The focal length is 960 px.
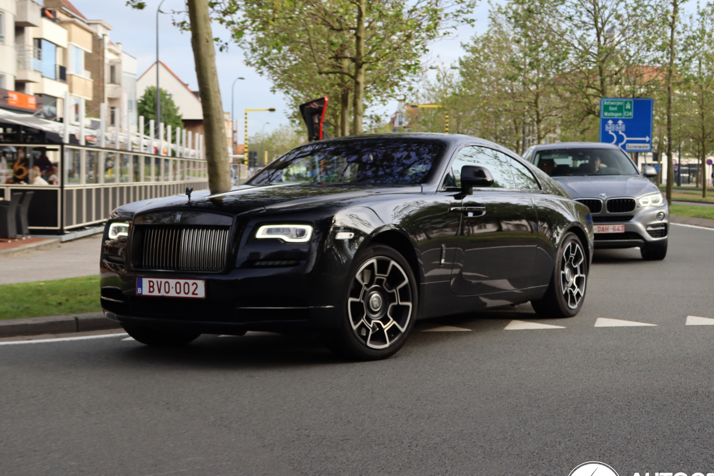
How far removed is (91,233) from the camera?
800 inches

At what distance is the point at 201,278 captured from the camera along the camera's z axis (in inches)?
230

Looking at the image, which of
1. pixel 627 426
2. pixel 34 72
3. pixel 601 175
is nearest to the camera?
pixel 627 426

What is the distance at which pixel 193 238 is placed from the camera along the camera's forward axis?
595cm

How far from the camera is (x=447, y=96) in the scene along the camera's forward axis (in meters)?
65.3

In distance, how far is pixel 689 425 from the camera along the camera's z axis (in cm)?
466

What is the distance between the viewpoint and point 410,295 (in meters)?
6.42

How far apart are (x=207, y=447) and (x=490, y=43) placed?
50.6 m

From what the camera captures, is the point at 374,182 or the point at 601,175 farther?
the point at 601,175

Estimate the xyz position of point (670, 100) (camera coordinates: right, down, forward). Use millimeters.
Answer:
(10874, -4777, 33829)

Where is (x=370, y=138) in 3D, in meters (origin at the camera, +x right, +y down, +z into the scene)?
(0.11, -0.77, 7.46)

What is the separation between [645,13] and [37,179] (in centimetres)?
2522

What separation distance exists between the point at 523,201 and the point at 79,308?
397cm

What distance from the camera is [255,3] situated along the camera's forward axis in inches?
590

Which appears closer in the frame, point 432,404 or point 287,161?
point 432,404

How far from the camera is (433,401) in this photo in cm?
516

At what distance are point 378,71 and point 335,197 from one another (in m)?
25.1

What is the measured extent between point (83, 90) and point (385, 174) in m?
60.5

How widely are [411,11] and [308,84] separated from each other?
37.2 ft

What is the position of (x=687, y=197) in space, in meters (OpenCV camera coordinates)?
(16.78, -2.08, 49.56)

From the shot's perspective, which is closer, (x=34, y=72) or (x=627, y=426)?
(x=627, y=426)

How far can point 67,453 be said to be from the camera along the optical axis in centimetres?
414

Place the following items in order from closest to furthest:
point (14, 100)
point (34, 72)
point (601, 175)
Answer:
point (601, 175) < point (14, 100) < point (34, 72)
